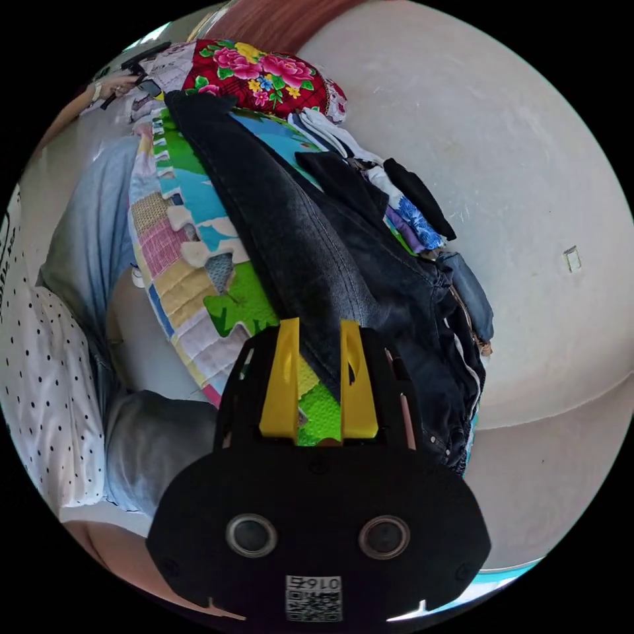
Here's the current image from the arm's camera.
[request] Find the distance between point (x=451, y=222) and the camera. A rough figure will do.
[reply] Close to 0.81m.
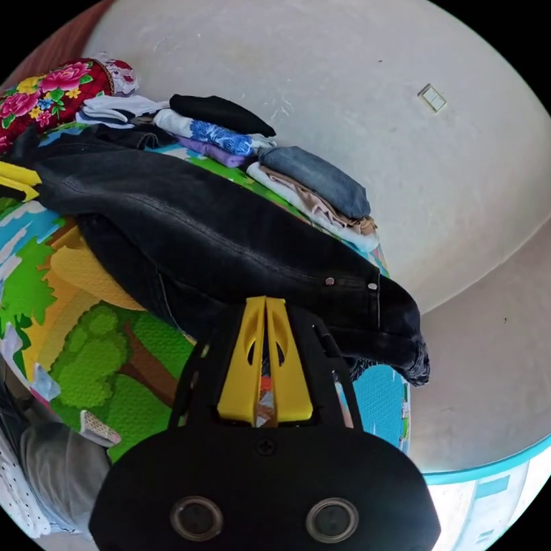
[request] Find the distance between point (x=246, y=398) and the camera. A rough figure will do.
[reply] Close to 0.06m.
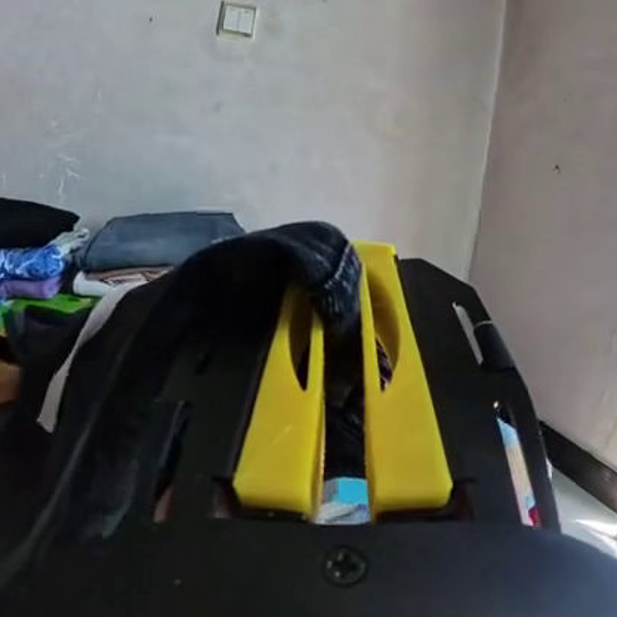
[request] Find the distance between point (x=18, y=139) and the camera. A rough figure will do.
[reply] Close to 1.11m.
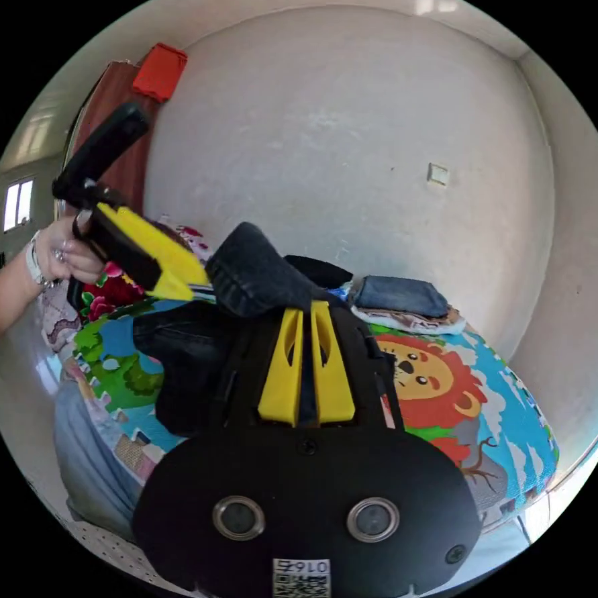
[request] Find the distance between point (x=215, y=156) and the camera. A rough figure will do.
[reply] Close to 1.10m.
